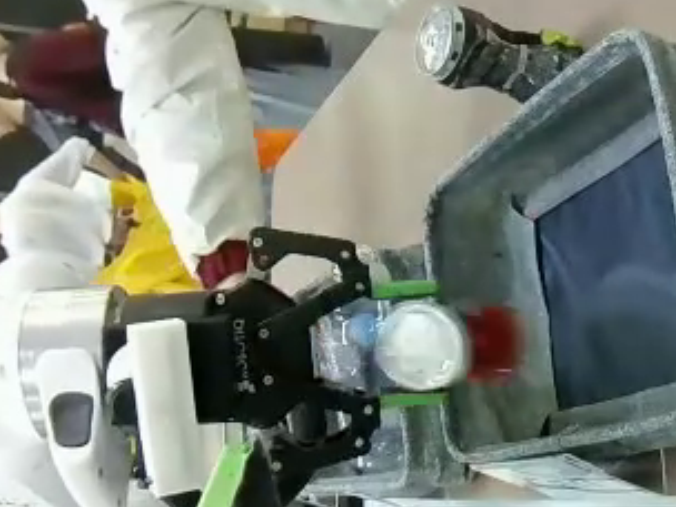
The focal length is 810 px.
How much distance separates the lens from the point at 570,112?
0.51 metres

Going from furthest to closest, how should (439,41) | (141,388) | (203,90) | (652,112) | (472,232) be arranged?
1. (203,90)
2. (472,232)
3. (439,41)
4. (652,112)
5. (141,388)

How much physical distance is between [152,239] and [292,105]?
76.1 cm

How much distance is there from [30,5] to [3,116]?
121.56 inches

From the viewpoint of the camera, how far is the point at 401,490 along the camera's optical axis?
0.72 metres

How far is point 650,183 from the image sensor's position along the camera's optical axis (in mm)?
508

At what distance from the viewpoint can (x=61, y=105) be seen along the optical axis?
225.1 cm

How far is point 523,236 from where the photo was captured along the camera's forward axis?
25.35 inches

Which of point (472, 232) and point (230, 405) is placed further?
point (472, 232)

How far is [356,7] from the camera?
1019 millimetres

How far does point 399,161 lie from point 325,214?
274 mm

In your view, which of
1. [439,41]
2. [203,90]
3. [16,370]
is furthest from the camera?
[203,90]

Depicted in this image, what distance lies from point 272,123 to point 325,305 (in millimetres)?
2534

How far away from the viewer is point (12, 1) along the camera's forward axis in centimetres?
540.2

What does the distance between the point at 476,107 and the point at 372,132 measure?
28.5cm

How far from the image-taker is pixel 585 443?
0.44m

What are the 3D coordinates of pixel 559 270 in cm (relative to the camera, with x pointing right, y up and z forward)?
(16.9, -1.3, 60.3)

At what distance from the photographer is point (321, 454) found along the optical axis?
437mm

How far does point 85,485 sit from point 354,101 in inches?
31.85

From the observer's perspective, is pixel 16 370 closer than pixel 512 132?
Yes

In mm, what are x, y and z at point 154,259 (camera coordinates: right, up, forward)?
(-689, -21, 2982)

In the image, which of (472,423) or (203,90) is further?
(203,90)

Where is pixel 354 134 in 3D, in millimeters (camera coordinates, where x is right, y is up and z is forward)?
(21, 162, 1098)
